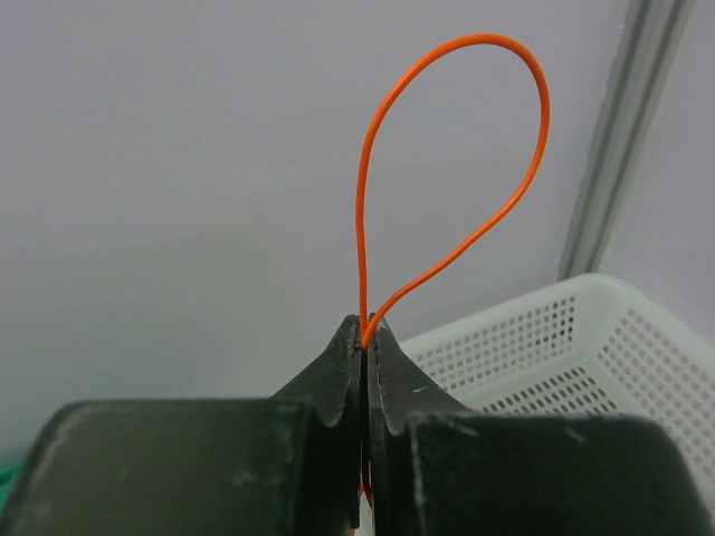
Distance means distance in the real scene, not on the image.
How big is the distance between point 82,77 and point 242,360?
0.292 m

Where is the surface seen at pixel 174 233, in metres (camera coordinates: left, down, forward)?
(0.147, -0.027, 0.339)

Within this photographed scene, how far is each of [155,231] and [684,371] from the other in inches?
18.79

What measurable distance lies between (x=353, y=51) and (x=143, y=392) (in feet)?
1.242

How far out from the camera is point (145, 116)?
27.9cm

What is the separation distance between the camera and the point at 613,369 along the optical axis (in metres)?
0.472

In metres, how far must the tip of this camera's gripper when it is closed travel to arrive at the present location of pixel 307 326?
0.312

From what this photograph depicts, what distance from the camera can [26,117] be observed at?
0.259 metres

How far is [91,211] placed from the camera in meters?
0.308

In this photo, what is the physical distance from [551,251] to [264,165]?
34.2 cm

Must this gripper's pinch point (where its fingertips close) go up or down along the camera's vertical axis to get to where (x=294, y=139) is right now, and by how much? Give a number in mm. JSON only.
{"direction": "up", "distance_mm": 114}

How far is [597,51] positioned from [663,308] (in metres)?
0.253

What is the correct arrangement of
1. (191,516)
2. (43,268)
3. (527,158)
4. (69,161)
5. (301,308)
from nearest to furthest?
(191,516), (69,161), (43,268), (527,158), (301,308)

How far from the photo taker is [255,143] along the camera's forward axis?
313 millimetres

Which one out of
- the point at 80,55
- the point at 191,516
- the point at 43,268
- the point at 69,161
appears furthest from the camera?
the point at 43,268

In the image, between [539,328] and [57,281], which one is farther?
[539,328]

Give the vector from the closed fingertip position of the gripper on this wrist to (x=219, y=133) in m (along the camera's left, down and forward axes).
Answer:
(0.100, -0.113, 0.151)

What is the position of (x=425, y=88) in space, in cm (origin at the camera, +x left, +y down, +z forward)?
(-4.6, -13.5, 32.5)

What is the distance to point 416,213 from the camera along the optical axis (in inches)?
15.79

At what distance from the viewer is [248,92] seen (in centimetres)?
28.9

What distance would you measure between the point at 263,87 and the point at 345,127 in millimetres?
66

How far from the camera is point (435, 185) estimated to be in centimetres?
38.6

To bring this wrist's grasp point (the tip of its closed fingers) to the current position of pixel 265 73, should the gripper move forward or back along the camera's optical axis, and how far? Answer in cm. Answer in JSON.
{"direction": "forward", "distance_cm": 13.5}

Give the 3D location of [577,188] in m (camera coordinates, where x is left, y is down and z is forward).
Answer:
(-0.218, -0.082, 0.443)

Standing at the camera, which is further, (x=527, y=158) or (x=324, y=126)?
(x=527, y=158)

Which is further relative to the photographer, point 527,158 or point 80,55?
point 527,158

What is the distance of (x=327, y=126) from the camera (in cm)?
32.1
